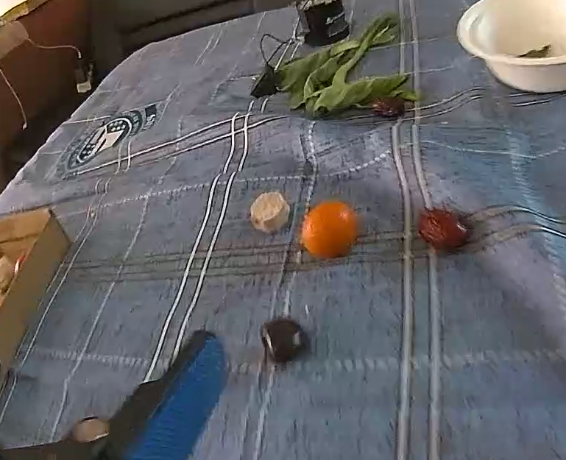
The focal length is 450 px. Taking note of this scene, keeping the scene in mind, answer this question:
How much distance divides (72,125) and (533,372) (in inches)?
26.58

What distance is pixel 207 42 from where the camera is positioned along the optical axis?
0.685m

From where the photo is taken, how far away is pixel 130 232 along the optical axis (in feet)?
1.241

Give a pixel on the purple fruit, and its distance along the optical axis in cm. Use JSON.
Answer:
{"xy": [285, 339], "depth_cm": 23.1}

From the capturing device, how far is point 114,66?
164.1 cm

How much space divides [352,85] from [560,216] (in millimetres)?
223

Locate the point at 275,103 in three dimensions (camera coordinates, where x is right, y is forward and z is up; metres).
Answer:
(-0.010, 0.444, 0.126)

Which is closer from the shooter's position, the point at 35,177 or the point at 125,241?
the point at 125,241

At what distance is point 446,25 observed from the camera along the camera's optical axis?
1.517 feet

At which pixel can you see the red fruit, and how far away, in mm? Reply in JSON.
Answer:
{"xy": [443, 229], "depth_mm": 246}

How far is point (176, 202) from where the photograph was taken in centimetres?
38.1

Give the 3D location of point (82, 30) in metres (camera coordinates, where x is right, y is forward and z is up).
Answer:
(-0.914, 1.682, 0.814)

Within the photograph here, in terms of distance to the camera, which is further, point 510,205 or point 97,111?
point 97,111

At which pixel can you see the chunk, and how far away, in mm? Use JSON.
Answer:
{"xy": [269, 210], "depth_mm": 309}

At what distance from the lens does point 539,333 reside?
7.50 inches

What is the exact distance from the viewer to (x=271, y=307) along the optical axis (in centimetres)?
26.9

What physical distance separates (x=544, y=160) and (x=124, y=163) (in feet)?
1.335

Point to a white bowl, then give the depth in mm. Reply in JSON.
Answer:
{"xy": [545, 43], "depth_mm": 344}

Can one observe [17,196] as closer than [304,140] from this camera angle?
No

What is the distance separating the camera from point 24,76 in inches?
59.24

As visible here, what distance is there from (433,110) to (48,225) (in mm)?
354
